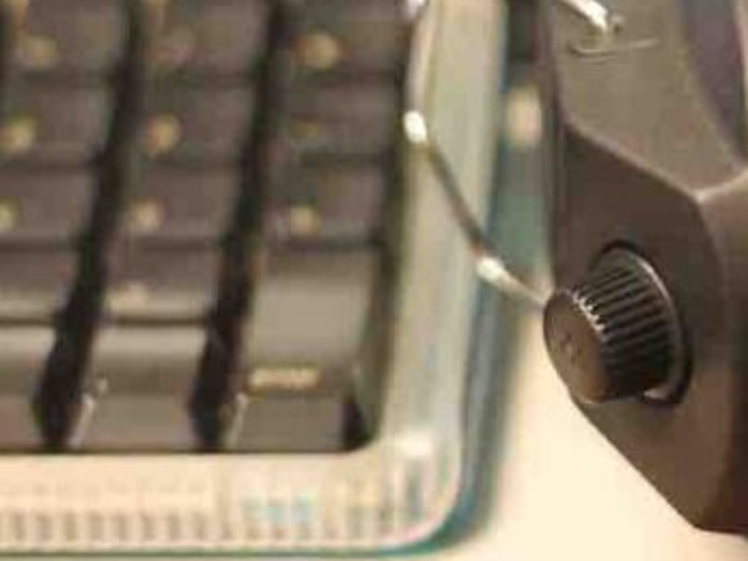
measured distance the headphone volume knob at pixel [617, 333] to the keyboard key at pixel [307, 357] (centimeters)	7.2
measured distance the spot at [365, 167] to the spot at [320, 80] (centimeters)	1.8
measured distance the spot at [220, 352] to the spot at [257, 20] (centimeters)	6.0
